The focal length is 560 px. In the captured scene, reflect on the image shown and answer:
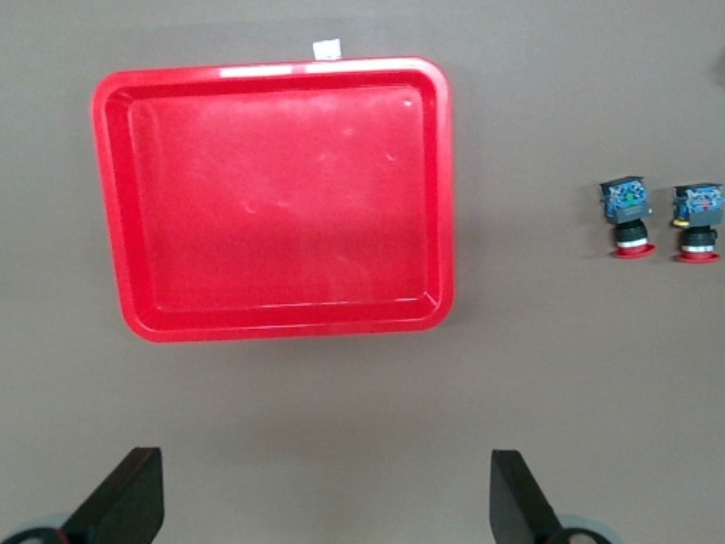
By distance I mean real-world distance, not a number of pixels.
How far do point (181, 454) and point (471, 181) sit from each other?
1.421 ft

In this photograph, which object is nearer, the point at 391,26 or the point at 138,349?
the point at 391,26

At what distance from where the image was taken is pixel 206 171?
21.36 inches

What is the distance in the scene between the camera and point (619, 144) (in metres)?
0.54

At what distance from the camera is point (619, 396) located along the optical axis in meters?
0.61

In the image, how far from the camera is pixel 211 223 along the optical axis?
1.824ft

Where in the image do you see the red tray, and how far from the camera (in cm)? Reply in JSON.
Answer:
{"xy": [273, 188], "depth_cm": 54.8}

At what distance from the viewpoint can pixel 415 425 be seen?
0.62 m

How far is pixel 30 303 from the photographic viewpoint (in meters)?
0.58

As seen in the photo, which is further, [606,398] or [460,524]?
[460,524]

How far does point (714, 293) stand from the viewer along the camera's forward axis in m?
0.58

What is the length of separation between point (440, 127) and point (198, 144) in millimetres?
232

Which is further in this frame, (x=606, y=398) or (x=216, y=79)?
(x=606, y=398)

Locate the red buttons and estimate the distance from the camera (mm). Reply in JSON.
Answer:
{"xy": [629, 213], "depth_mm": 533}

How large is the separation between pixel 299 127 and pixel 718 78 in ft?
1.34

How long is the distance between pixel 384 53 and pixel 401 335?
28.3 cm

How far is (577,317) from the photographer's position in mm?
589

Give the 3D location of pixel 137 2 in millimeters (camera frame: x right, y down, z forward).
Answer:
(-209, -250, 503)

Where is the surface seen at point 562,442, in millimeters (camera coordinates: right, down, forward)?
(223, 191, 626)
